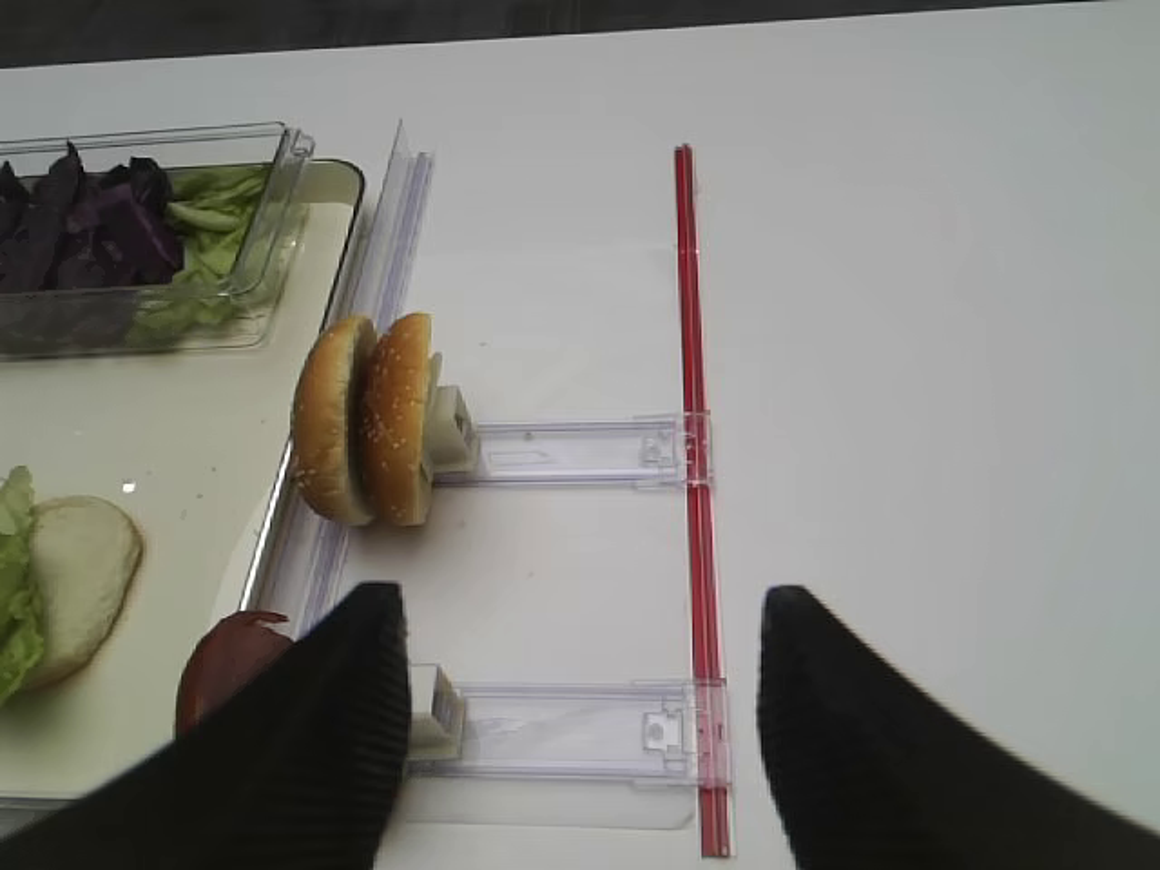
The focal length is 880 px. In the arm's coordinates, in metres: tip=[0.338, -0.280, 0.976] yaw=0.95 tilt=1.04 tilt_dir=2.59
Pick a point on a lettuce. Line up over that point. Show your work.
Lettuce: pixel (22, 642)
Going straight down, the gripper lands: below the image
Gap right in the image ≈ -0.239 m
Gap up in the image ≈ 0.092 m
Image right, in the arm's axes = (cos(yaw), sin(yaw)) = (cos(0.95), sin(0.95)) = (0.582, 0.813)
Image up, in the arm's axes = (-sin(yaw), cos(yaw)) = (-0.813, 0.582)
Move = gap right × image right + gap up × image up = -0.239 × (0.582, 0.813) + 0.092 × (-0.813, 0.582) = (-0.214, -0.141) m
Goal = tip + move = (0.338, -0.280) + (-0.214, -0.141) = (0.124, -0.421) m
Distance to move = √((-0.214)² + (-0.141)²) = 0.256 m
Lined up to begin with (within 0.02 m)? 0.256 ≥ 0.02, so no
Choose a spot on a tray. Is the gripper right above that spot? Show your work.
Tray: pixel (174, 435)
Going straight down, the gripper lands: below the image
Gap right in the image ≈ -0.229 m
Gap up in the image ≈ 0.212 m
Image right, in the arm's axes = (cos(yaw), sin(yaw)) = (cos(0.95), sin(0.95)) = (0.582, 0.813)
Image up, in the arm's axes = (-sin(yaw), cos(yaw)) = (-0.813, 0.582)
Move = gap right × image right + gap up × image up = -0.229 × (0.582, 0.813) + 0.212 × (-0.813, 0.582) = (-0.306, -0.063) m
Goal = tip + move = (0.338, -0.280) + (-0.306, -0.063) = (0.032, -0.343) m
Distance to move = √((-0.306)² + (-0.063)²) = 0.312 m
Lined up (within 0.02 m)? 0.312 ≥ 0.02, so no
